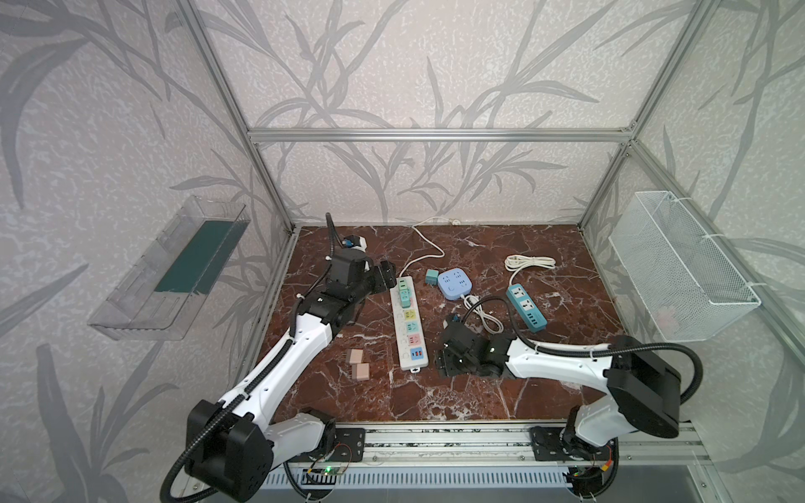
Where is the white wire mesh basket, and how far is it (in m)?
(676, 288), 0.808 m
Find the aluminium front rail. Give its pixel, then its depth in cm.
(450, 445), 77.1 cm
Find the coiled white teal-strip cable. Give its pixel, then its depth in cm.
(512, 262), 110.1 cm
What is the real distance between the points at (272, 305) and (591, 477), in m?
1.017
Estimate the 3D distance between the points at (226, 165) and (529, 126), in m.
0.930
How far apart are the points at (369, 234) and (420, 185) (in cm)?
28.2
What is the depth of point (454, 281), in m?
1.041
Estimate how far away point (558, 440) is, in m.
0.760
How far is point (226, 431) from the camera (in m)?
0.451
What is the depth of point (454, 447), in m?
0.772
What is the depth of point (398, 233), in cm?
122.6
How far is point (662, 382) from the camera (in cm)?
46.2
